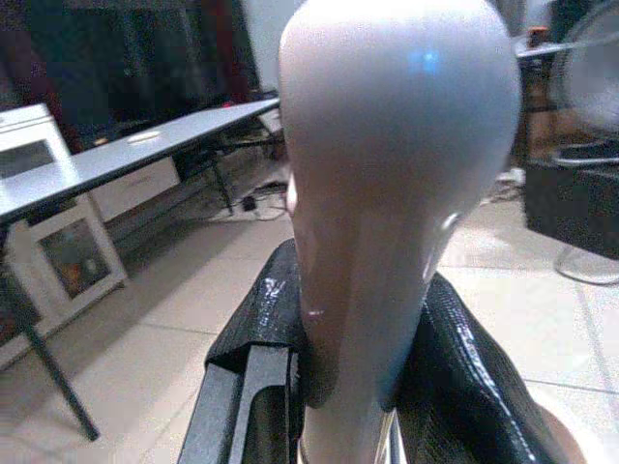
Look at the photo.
[request] Depth of point x=293, y=327 from the viewer (m)? Just the number.
[reply] 0.064
[request] Distance from point x=564, y=72 to point x=597, y=325 (m)? Just the number.
[reply] 0.745
[request] Of the two, point x=564, y=72 and point x=368, y=445, which one is farther back?
[reply] point x=564, y=72
[request] Point x=590, y=375 vs point x=374, y=449: is the first one nearer the camera?
[reply] No
[request] does point x=398, y=322 sit closer to the lens than point x=597, y=325 does
[reply] Yes
[request] How much distance lies between point x=293, y=327 and point x=398, y=322, point to point (m)? Just the number.
[reply] 0.017
